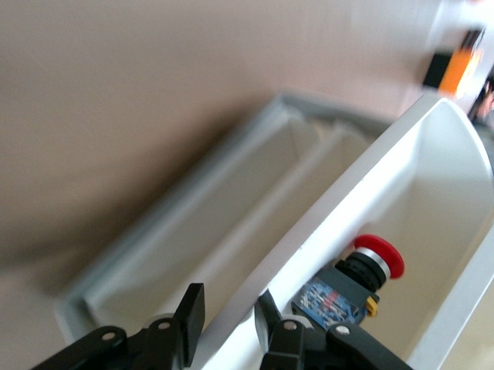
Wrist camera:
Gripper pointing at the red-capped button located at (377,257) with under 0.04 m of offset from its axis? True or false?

false

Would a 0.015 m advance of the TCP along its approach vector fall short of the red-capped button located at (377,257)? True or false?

true

